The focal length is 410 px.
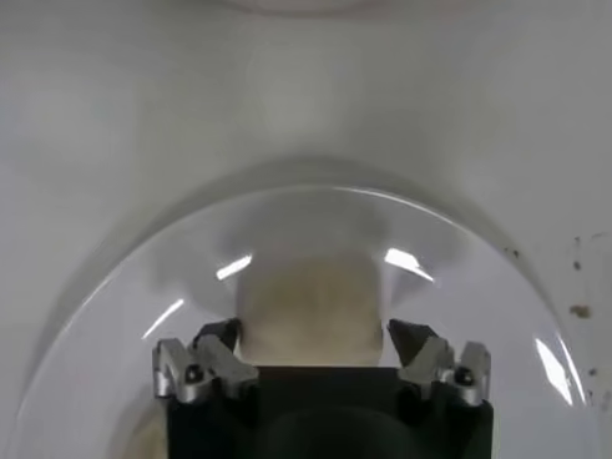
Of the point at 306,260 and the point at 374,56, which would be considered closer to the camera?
the point at 306,260

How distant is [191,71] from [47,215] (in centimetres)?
11.5

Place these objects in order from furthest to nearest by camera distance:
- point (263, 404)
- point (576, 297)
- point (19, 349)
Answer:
point (576, 297) → point (19, 349) → point (263, 404)

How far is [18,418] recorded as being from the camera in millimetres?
198

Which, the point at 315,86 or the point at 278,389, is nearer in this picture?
the point at 278,389

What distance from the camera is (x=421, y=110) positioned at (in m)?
0.262

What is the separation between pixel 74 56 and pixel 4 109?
0.048 meters

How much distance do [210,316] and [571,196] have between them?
0.242 metres

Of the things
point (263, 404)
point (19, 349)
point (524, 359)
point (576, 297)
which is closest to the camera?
point (263, 404)

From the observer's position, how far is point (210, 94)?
243mm

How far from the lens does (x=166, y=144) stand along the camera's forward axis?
23.7cm

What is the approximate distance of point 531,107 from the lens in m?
0.274

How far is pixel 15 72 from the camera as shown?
8.99 inches

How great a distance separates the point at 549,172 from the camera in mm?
272

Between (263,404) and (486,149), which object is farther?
(486,149)

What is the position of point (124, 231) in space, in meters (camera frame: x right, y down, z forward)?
(-0.102, 0.001, 0.230)

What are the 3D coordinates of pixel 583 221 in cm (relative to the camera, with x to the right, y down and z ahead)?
(18.2, -0.5, 27.4)

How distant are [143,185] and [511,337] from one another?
230mm

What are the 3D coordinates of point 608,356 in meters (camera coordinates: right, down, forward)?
(0.195, 0.082, 0.268)

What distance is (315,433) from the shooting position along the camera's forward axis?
4.90 inches

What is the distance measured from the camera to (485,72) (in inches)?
10.66

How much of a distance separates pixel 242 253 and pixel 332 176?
0.071 meters

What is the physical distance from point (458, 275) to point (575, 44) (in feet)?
0.599
